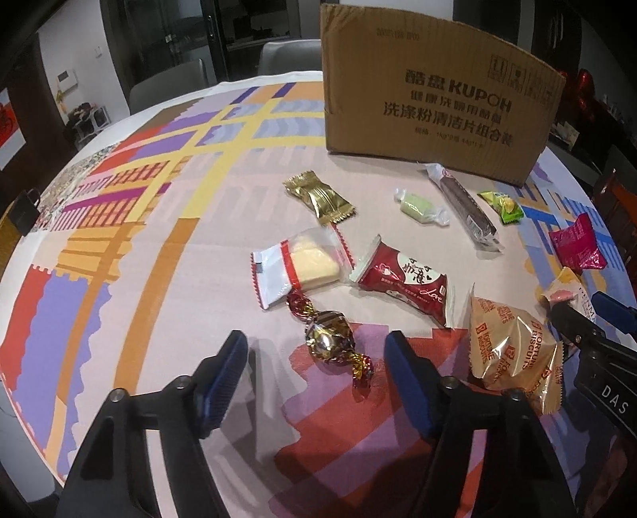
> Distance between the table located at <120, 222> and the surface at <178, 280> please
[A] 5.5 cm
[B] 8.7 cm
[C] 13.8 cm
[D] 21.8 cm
C
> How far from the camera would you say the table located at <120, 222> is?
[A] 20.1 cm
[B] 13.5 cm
A
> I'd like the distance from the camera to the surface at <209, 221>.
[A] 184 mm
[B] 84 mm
A
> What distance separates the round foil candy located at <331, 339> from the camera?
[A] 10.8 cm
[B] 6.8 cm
A
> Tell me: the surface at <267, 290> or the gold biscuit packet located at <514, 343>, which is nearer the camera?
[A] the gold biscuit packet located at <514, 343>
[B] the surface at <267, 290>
A
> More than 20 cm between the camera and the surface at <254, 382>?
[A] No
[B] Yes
A
